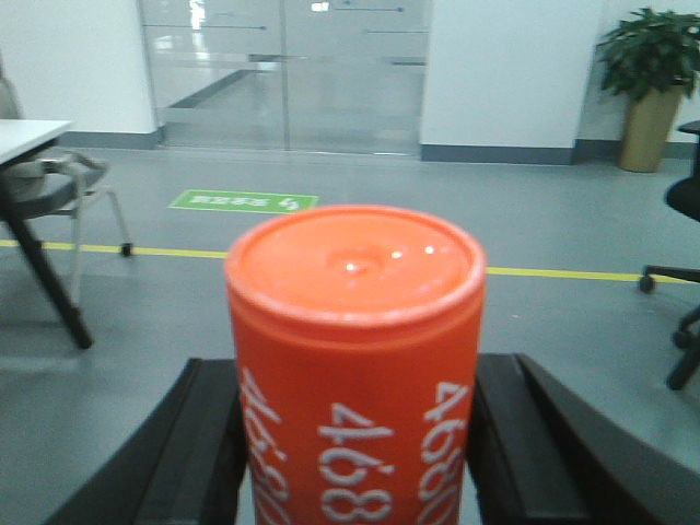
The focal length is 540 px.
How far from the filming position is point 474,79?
3271 mm

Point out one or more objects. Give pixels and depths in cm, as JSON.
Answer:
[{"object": "orange capacitor", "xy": [356, 360], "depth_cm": 7.6}]

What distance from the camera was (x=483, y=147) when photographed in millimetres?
3428

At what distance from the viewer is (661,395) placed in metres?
1.567

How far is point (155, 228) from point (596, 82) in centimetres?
269.3

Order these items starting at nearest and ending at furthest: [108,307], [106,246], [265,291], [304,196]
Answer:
[265,291] → [108,307] → [106,246] → [304,196]

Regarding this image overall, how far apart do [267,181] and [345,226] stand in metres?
3.136

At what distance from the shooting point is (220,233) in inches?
99.92

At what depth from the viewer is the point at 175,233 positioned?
2539 mm

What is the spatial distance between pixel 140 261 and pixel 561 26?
259.9 centimetres

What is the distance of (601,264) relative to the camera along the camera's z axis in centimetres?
227.6

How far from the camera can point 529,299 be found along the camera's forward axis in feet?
6.661

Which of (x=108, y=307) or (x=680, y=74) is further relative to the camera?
(x=680, y=74)

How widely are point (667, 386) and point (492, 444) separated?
181.1 centimetres

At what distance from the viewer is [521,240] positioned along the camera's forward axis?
248.8 cm

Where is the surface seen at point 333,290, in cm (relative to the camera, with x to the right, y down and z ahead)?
(-0.3, 0.7, 8.2)

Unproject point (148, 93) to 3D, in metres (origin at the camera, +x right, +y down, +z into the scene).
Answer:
(-1.330, -0.983, 3.580)

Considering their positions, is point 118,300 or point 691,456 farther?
point 118,300
